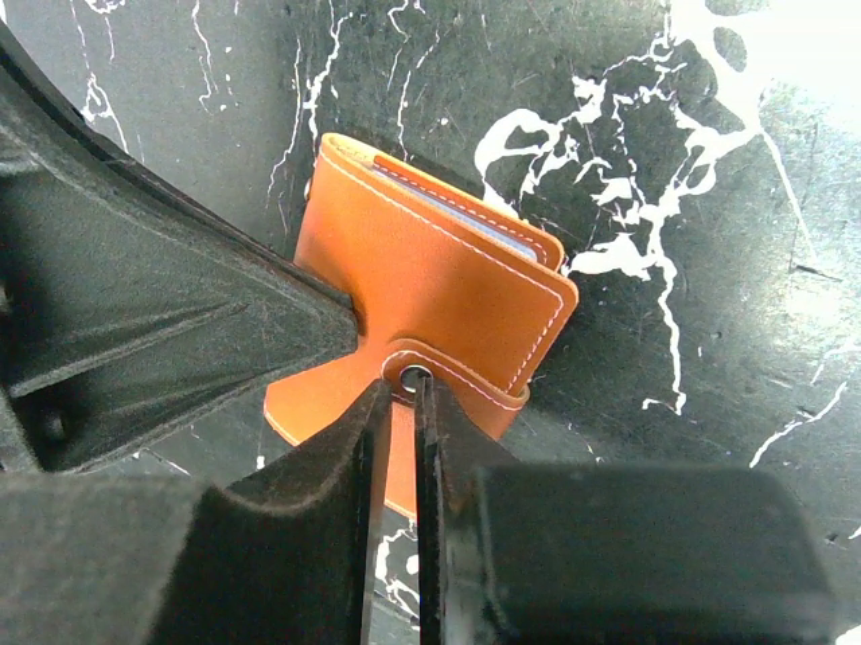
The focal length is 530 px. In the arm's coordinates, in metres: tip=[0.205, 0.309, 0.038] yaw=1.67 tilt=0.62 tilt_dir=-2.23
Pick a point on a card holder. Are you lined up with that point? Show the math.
Card holder: pixel (459, 292)
Going straight down, the gripper lands at: (404, 385)
Gap right in the image ≈ 0.014 m
Gap up in the image ≈ 0.030 m
Image right, in the arm's axes = (cos(yaw), sin(yaw)) = (cos(1.67), sin(1.67)) = (-0.099, 0.995)
Image up, in the arm's axes = (-sin(yaw), cos(yaw)) = (-0.995, -0.099)
Move = gap right * image right + gap up * image up = 0.014 * (-0.099, 0.995) + 0.030 * (-0.995, -0.099) = (-0.031, 0.011) m
New position = tip + move = (0.205, 0.309) + (-0.031, 0.011) = (0.174, 0.320) m
Length of the move = sqrt((-0.031)^2 + 0.011^2) = 0.033 m
Lined up (within 0.02 m)? 0.033 >= 0.02, so no
